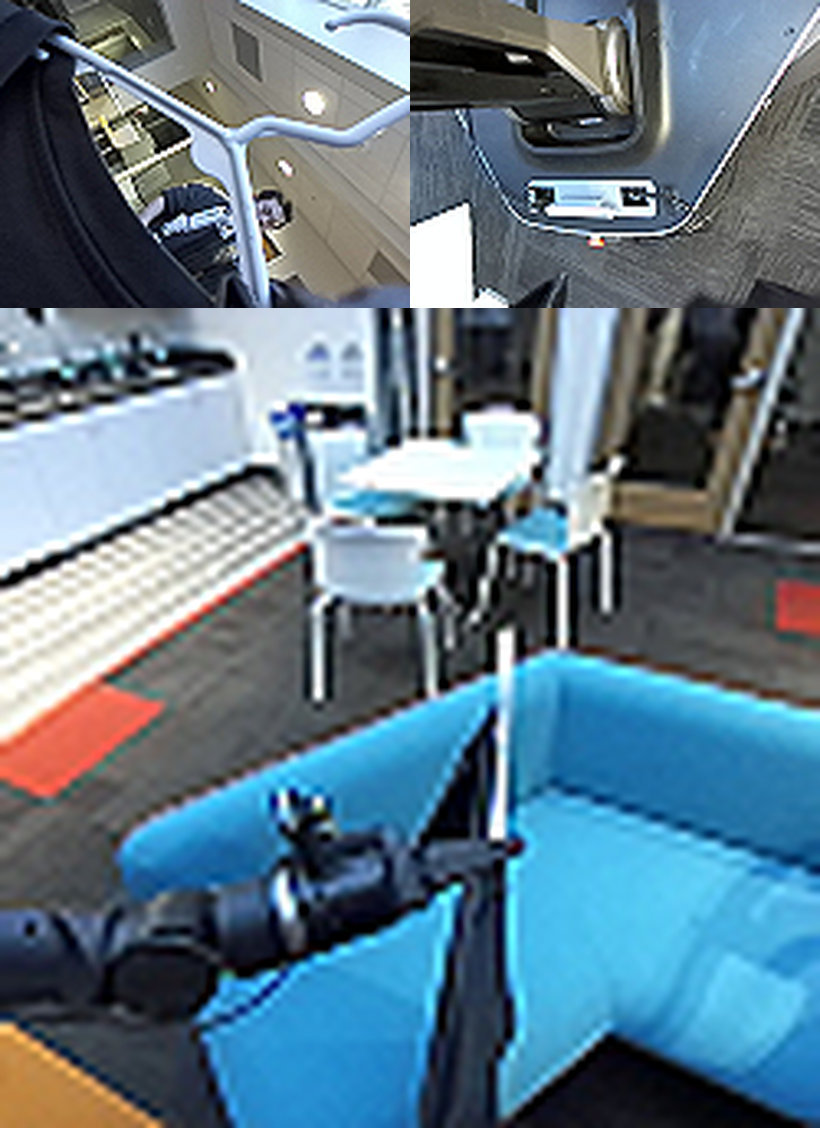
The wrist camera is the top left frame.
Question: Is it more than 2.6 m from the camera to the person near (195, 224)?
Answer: no

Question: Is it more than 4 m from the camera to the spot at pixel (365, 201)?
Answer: no

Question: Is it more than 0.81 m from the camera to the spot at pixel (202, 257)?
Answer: yes

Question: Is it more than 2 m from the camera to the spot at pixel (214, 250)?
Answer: no

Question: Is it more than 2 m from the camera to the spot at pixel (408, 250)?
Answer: yes

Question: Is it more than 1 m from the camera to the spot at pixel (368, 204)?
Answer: yes

